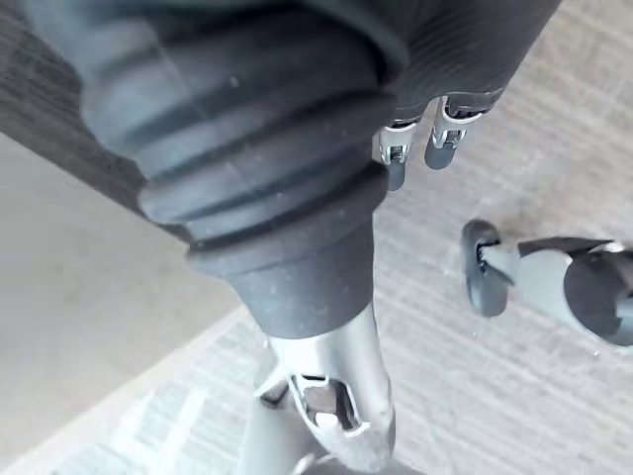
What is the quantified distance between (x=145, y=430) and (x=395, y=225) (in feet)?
2.69

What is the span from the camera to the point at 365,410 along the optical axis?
104 mm

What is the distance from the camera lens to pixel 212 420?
29.92 inches

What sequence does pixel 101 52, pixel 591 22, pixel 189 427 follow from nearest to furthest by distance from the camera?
pixel 101 52 < pixel 591 22 < pixel 189 427

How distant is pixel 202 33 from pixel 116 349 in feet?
1.08

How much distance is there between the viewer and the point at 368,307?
3.49 inches

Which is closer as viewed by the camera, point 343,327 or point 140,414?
point 343,327

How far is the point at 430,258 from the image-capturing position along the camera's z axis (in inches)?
24.67

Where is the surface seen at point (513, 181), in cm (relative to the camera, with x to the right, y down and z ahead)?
(40.2, -13.6, 58.6)

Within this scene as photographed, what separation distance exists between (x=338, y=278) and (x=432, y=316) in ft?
2.10

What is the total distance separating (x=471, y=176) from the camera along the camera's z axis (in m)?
0.59

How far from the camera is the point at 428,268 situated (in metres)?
0.63

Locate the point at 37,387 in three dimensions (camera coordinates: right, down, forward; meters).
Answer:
(-0.202, 0.101, 0.218)

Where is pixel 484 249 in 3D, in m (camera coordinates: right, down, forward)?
(0.336, -0.002, 0.575)

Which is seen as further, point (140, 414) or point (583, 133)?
point (140, 414)

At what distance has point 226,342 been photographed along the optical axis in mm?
725

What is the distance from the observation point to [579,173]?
1.901 feet

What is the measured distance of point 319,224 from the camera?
6.1cm

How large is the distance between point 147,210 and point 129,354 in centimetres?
29.7

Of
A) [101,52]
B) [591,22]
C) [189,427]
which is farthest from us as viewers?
[189,427]

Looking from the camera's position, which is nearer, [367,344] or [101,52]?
[101,52]

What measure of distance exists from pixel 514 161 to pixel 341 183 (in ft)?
2.20

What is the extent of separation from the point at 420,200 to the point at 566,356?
1.543ft
